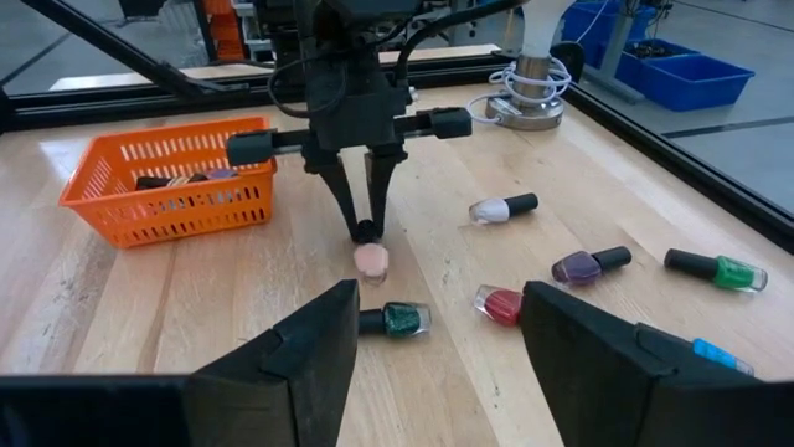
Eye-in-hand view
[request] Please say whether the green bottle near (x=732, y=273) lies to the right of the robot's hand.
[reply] Yes
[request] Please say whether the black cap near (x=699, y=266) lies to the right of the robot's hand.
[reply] Yes
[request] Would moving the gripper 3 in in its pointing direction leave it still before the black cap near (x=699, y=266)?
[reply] Yes
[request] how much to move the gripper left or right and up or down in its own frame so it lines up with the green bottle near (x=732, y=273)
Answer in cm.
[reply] Right by 23 cm, down by 8 cm
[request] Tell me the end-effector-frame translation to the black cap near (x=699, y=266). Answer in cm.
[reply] Right by 21 cm, down by 8 cm, forward by 17 cm
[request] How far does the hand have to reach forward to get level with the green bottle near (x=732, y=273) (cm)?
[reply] 16 cm
